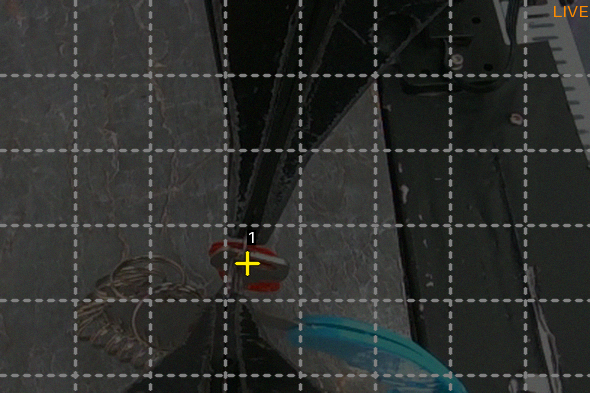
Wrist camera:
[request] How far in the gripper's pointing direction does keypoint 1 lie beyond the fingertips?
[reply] 13 mm
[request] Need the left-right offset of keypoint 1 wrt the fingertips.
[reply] 6 mm to the right
